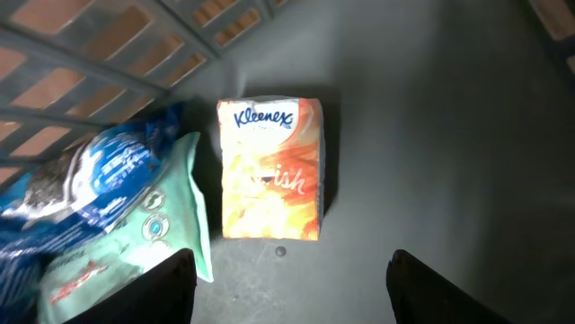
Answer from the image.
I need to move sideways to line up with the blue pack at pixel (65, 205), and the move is 10.8 cm left.
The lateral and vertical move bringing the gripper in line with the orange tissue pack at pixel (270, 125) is 0.9 cm left and 2.3 cm up.
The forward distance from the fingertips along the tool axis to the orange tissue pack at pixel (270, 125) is 7.1 cm.
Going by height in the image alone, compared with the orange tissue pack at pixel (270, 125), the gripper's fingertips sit lower.
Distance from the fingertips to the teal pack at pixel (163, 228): 8.6 cm.
